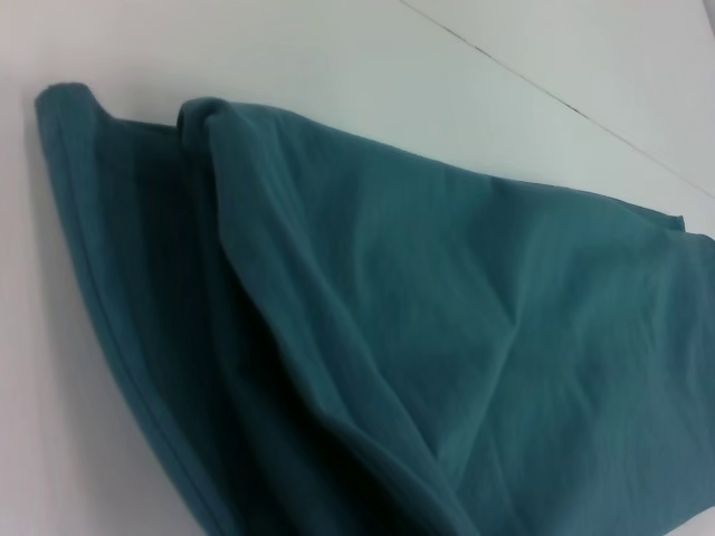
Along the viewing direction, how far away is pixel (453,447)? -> Depth: 26.8 cm.
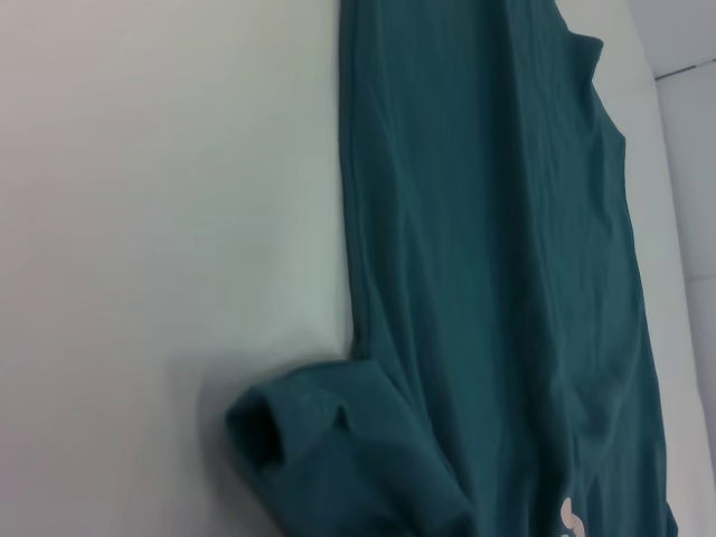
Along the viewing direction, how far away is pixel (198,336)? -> Depth: 17.5 cm.
